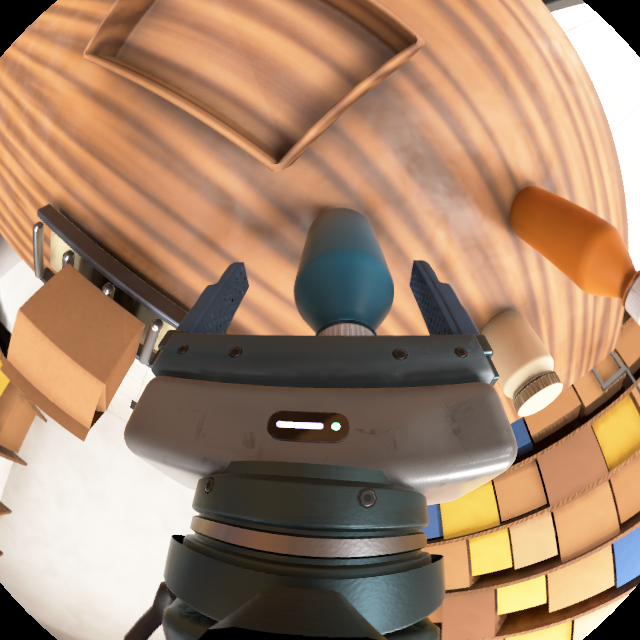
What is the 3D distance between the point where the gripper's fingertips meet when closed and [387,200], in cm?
8.1

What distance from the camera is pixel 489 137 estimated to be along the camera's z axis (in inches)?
5.10

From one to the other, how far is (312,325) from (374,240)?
0.068 meters

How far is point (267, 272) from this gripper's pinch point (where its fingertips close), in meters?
0.085

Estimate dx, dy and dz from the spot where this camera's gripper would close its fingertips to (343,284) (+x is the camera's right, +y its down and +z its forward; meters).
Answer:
(0.005, 0.016, -0.050)

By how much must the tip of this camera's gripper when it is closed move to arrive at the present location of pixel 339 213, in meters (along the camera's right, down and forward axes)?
(0.009, -0.045, 0.006)

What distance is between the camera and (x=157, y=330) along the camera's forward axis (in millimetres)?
219

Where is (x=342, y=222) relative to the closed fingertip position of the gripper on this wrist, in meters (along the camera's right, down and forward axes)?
(0.009, -0.031, -0.011)

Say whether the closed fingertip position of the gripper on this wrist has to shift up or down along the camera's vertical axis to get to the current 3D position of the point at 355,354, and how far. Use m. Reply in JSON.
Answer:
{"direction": "down", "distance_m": 0.041}

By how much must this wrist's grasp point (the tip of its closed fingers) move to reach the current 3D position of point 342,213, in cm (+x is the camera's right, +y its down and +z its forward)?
(1.1, -4.5, 0.6)

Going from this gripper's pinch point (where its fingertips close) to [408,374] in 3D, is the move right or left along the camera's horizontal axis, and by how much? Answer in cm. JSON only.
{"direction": "right", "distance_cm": 1.9}

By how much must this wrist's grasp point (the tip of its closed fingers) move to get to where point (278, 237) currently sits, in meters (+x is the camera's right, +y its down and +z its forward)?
(-0.040, -0.039, 0.042)

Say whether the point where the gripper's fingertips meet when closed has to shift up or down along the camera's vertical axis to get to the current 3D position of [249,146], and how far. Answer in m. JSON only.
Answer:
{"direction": "up", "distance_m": 0.071}

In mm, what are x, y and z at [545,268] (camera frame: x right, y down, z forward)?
(255, -58, 197)

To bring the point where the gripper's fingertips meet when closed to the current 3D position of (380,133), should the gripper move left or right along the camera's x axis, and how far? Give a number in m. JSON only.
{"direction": "right", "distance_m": 0.039}

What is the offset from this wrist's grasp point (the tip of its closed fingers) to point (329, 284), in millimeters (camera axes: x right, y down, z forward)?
(-1, 15, -49)

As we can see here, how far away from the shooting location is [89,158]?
0.445 ft

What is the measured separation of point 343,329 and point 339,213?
0.107 m

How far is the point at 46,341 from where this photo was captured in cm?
12.0

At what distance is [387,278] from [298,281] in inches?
1.78
